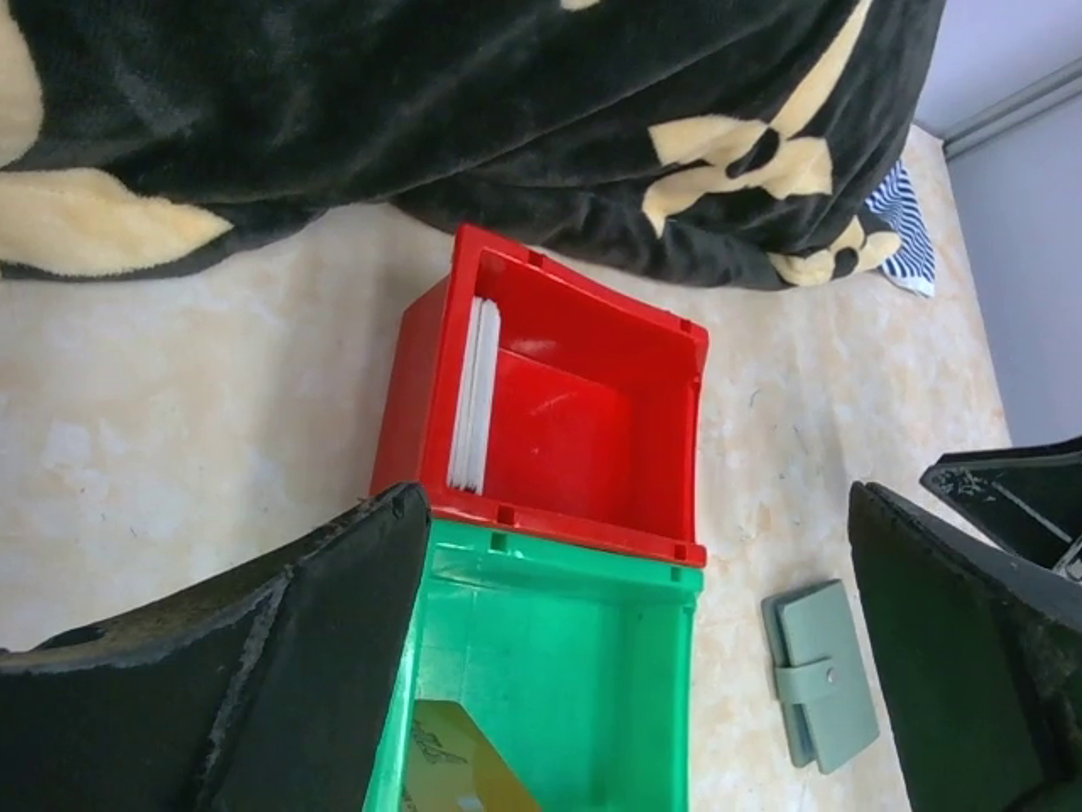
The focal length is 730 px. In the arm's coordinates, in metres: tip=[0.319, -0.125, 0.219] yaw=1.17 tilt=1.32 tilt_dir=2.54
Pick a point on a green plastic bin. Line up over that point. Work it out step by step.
Green plastic bin: pixel (551, 625)
Spot straight below the gripper: (328, 600)
Error right in the image ≈ 0.111 m
Error up in the image ≈ -0.003 m
Image right, in the arm's axes = (cos(yaw), sin(yaw)) = (cos(1.17), sin(1.17)) = (0.390, 0.921)
Image up, in the arm's axes = (-sin(yaw), cos(yaw)) = (-0.921, 0.390)
Move = error right · image right + error up · image up = 0.111 · (0.390, 0.921) + (-0.003) · (-0.921, 0.390) = (0.046, 0.101) m
Target = tip + move = (0.319, -0.125) + (0.046, 0.101) = (0.365, -0.024) m
Length of the move = √(0.046² + 0.101²) = 0.111 m
Already lined up (within 0.02 m)? 0.111 ≥ 0.02, so no
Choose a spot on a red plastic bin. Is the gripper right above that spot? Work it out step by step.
Red plastic bin: pixel (601, 356)
Spot straight below the gripper: (328, 600)
Error right in the image ≈ 0.111 m
Error up in the image ≈ 0.132 m
Image right, in the arm's axes = (cos(yaw), sin(yaw)) = (cos(1.17), sin(1.17)) = (0.390, 0.921)
Image up, in the arm's axes = (-sin(yaw), cos(yaw)) = (-0.921, 0.390)
Move = error right · image right + error up · image up = 0.111 · (0.390, 0.921) + 0.132 · (-0.921, 0.390) = (-0.078, 0.154) m
Target = tip + move = (0.319, -0.125) + (-0.078, 0.154) = (0.241, 0.029) m
Length of the move = √((-0.078)² + 0.154²) = 0.173 m
Lined up (within 0.02 m)? 0.173 ≥ 0.02, so no
